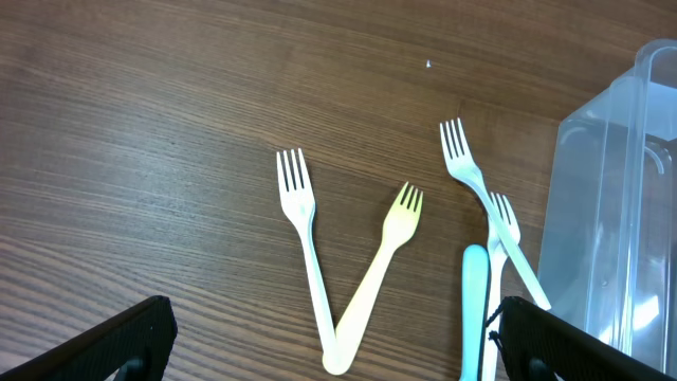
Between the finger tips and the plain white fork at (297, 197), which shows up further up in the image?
the plain white fork at (297, 197)
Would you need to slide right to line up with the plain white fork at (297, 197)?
no
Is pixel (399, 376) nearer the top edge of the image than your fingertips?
no
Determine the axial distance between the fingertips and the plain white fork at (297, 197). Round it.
7 in
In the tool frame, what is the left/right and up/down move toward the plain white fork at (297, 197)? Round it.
left by 1 in; down by 2 in
